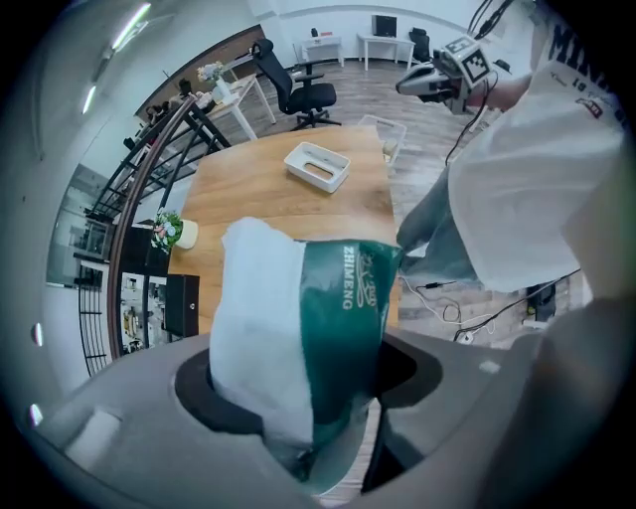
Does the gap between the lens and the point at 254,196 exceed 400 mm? Yes.
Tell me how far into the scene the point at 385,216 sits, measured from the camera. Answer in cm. Roughly 46.2 cm.
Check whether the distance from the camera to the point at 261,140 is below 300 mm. No.
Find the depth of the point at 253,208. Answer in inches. Roughly 22.0 in.
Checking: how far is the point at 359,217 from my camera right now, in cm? Roughly 47.8 cm.
